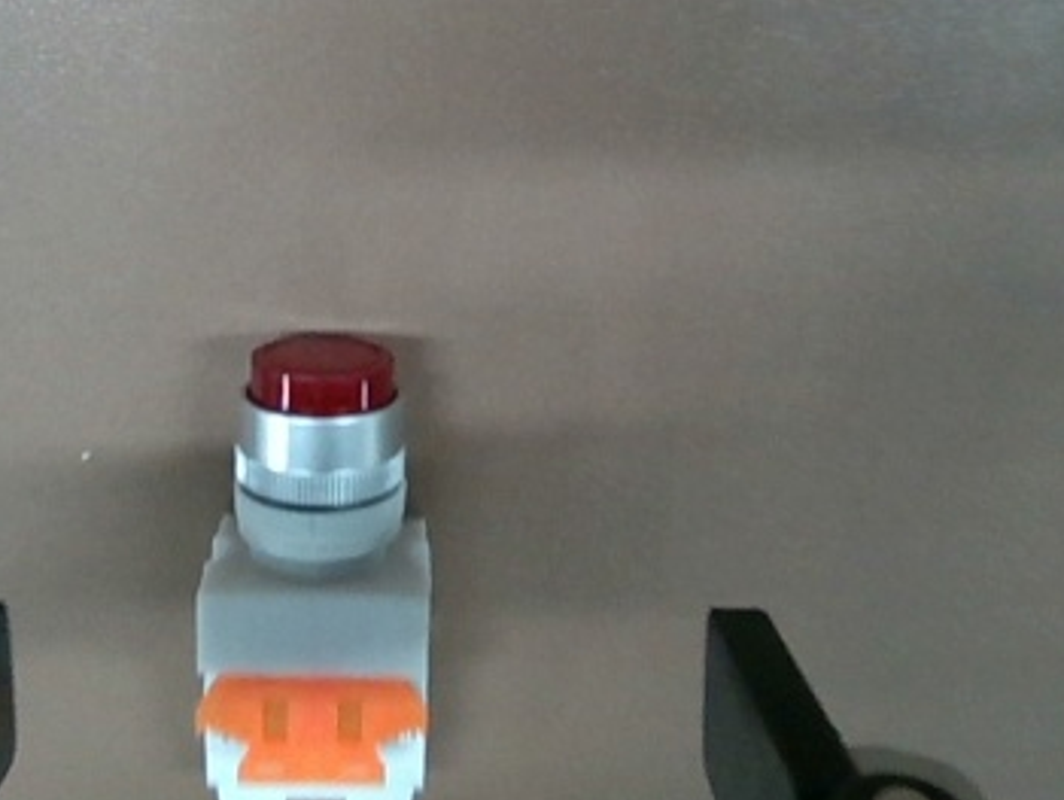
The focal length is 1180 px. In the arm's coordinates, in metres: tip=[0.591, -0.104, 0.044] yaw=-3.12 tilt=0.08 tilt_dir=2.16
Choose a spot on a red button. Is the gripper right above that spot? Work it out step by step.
Red button: pixel (320, 615)
Spot straight below the gripper: (360, 604)
Offset right in the picture: about -0.006 m
Offset up in the picture: about -0.002 m
Picture right, in the arm's axes = (cos(yaw), sin(yaw)) = (cos(-3.12), sin(-3.12)) = (-1.000, -0.022)
Picture up, in the arm's axes = (-sin(yaw), cos(yaw)) = (0.022, -1.000)
Move = offset right * picture right + offset up * picture up = -0.006 * (-1.000, -0.022) + (-0.002) * (0.022, -1.000) = (0.006, 0.002) m
Goal = tip + move = (0.591, -0.104) + (0.006, 0.002) = (0.597, -0.102) m
Length of the move = sqrt(0.006^2 + 0.002^2) = 0.006 m
Lined up (within 0.02 m)? 0.006 < 0.02, so yes
